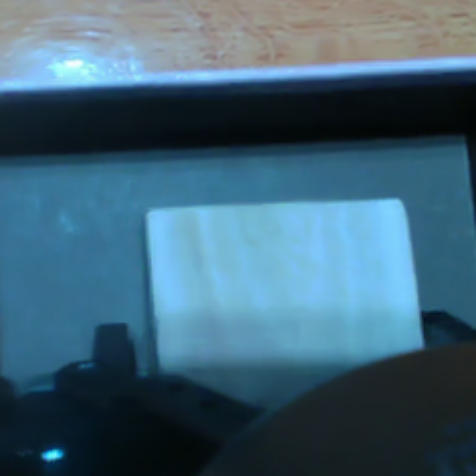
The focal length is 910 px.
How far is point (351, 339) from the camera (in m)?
0.195
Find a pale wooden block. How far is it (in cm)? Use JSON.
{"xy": [283, 279], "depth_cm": 19.7}
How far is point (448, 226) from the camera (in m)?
0.260
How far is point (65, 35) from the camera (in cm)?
27.6
